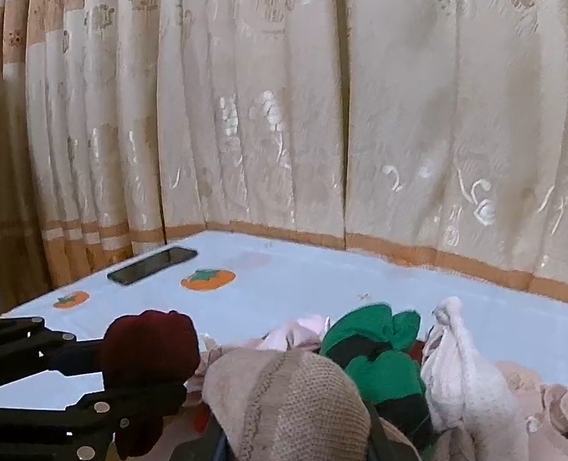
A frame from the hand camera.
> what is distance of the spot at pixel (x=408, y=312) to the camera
Approximately 233 millimeters.
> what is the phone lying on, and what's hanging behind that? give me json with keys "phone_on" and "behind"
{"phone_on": "pale blue surface with orange fruit prints", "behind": "beige patterned curtains"}
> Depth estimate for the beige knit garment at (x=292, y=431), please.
Approximately 87 millimeters.
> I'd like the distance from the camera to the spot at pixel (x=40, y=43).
Approximately 979 millimeters.
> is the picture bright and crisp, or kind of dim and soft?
a bit dim and soft
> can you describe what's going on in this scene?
a black gripper is holding a dark red bundle of fabric near a pile of bunched-up cloth items in beige, green, white and pink. they're on a pale blue surface with orange fruit prints, and a dark phone lies farther back. long beige patterned curtains hang behind it all.
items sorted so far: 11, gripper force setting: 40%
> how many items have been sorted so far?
11 items
